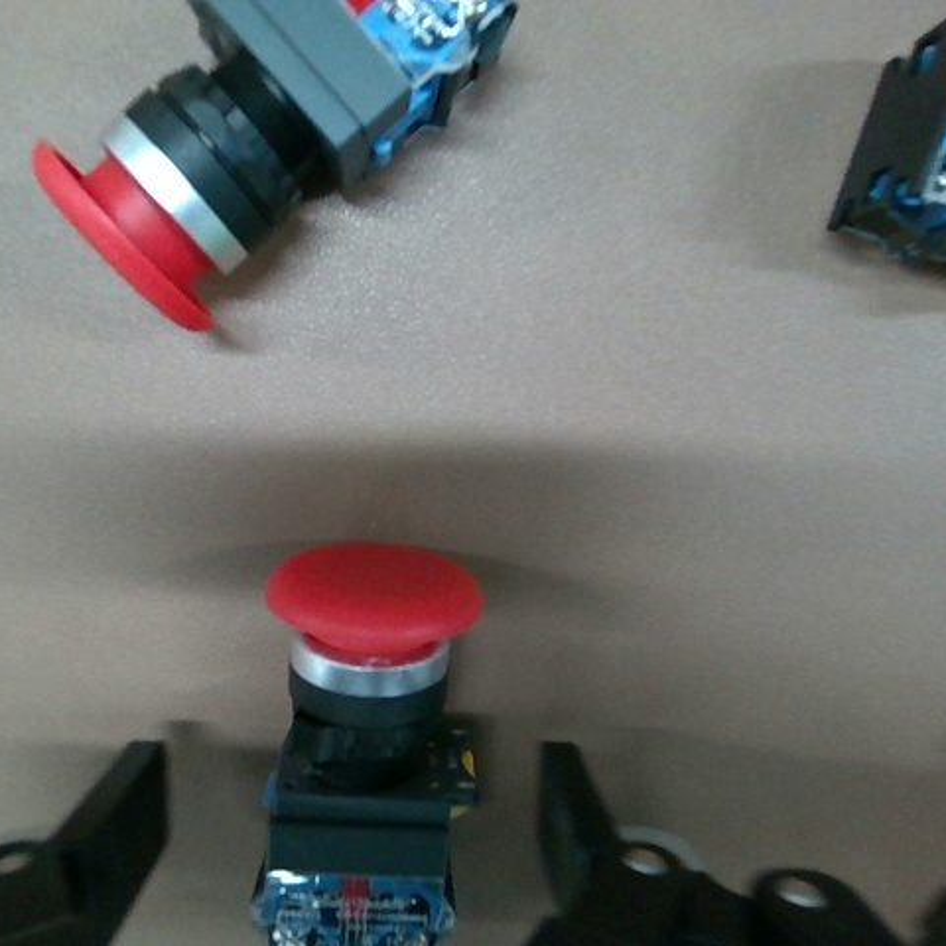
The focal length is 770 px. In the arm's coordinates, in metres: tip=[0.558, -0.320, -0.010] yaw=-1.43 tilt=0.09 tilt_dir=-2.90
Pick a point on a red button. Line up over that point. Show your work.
Red button: at (365, 742)
Spot straight below the gripper: (352, 770)
Error right in the image ≈ 0.005 m
Error up in the image ≈ 0.022 m
Image right, in the arm's axes = (cos(yaw), sin(yaw)) = (cos(-1.43), sin(-1.43)) = (0.140, -0.990)
Image up, in the arm's axes = (-sin(yaw), cos(yaw)) = (0.990, 0.140)
Move = error right * image right + error up * image up = 0.005 * (0.140, -0.990) + 0.022 * (0.990, 0.140) = (0.022, -0.002) m
New position = tip + move = (0.558, -0.320) + (0.022, -0.002) = (0.580, -0.322) m
Distance to move = sqrt(0.022^2 + (-0.002)^2) = 0.022 m
Lined up before the move (within 0.02 m)? 0.022 >= 0.02, so no
